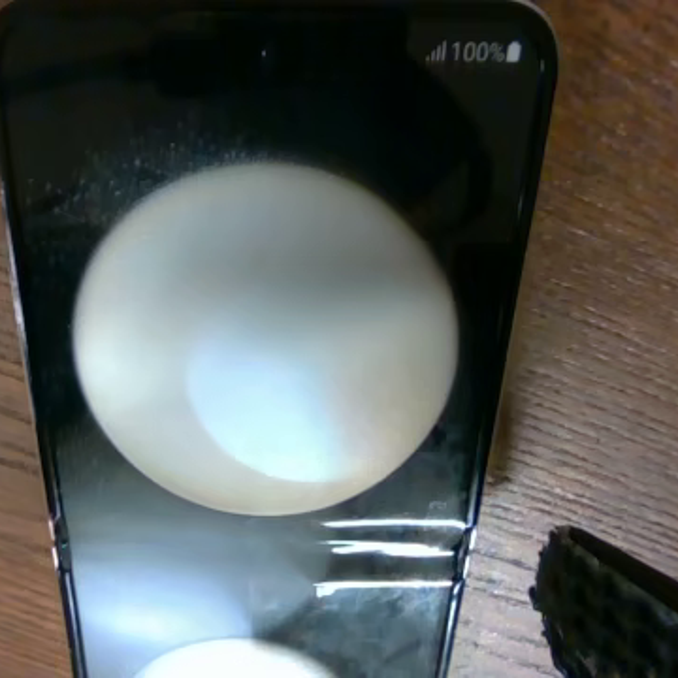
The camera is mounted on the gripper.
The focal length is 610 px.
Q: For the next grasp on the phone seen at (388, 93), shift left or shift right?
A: I'd say right.
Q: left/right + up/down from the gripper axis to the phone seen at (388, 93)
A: Move the gripper 17mm to the right and 66mm up.
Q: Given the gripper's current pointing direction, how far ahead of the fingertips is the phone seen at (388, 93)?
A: It's 15mm.
